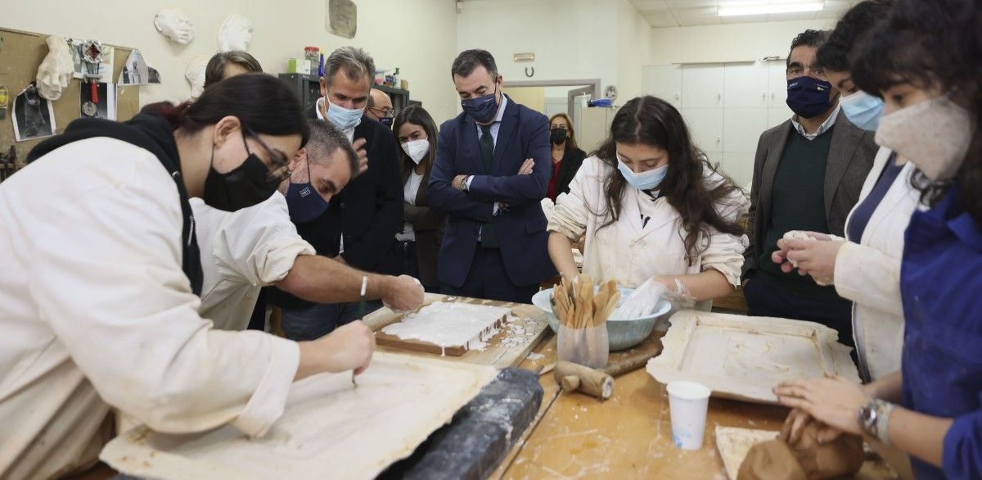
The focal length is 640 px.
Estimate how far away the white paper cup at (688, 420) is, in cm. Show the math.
Endpoints: (688, 380), (688, 450)
Actual span ≈ 13.4 cm
Span in the image = 450 − 380 = 70 px
Depth = focal length × actual span / span in the image = 640 × 13.4 / 70 = 122.5 cm
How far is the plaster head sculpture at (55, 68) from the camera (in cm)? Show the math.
Endpoints: (64, 38), (47, 99)
Actual span ≈ 29.7 cm
Span in the image = √((64 − 47)² + (99 − 38)²) = 63 px
Depth = focal length × actual span / span in the image = 640 × 29.7 / 63 = 301.7 cm
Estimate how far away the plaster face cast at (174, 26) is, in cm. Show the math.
Endpoints: (154, 26), (195, 26)
Actual span ≈ 23.5 cm
Span in the image = 195 − 154 = 41 px
Depth = focal length × actual span / span in the image = 640 × 23.5 / 41 = 366.8 cm
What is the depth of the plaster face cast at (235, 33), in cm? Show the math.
Endpoints: (235, 14), (235, 50)
Actual span ≈ 23.1 cm
Span in the image = 50 − 14 = 36 px
Depth = focal length × actual span / span in the image = 640 × 23.1 / 36 = 410.7 cm
